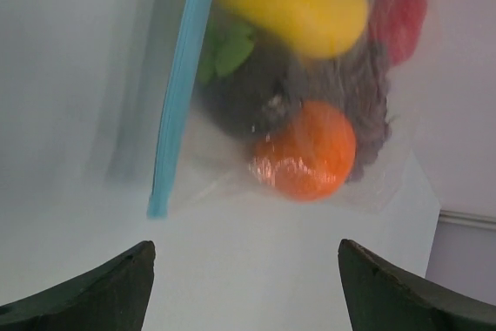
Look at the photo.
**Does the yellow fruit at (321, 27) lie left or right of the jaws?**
Right

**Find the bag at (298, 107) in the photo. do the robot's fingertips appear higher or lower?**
Lower

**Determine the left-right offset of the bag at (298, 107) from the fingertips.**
Right 3.6 cm

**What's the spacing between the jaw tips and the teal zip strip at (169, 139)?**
7.4 cm

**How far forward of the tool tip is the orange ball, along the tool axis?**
9.3 cm

